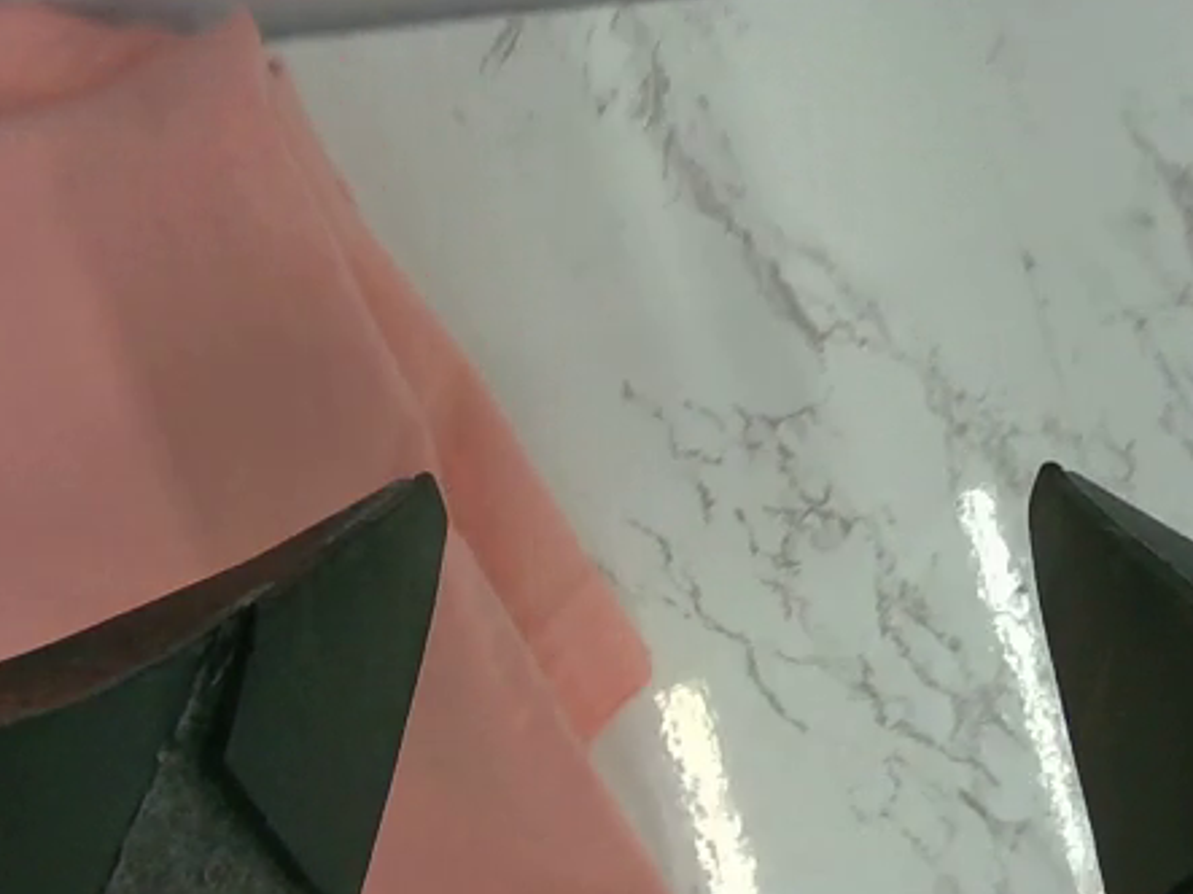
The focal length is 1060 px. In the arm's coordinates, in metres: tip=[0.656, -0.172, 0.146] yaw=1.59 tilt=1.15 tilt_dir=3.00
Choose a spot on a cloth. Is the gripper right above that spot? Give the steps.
Cloth: at (149, 348)
Spot straight below the gripper: (582, 549)
Gap right in the picture ~ -0.093 m
Gap up in the picture ~ 0.038 m
Picture right, in the arm's axes = (cos(yaw), sin(yaw)) = (cos(1.59), sin(1.59)) = (-0.019, 1.000)
Picture up, in the arm's axes = (-sin(yaw), cos(yaw)) = (-1.000, -0.019)
Move = gap right * picture right + gap up * picture up = -0.093 * (-0.019, 1.000) + 0.038 * (-1.000, -0.019) = (-0.036, -0.094) m
New position = tip + move = (0.656, -0.172) + (-0.036, -0.094) = (0.620, -0.266) m
Length of the move = sqrt((-0.036)**2 + (-0.094)**2) = 0.101 m
Lined up (within 0.02 m)? 0.101 >= 0.02, so no
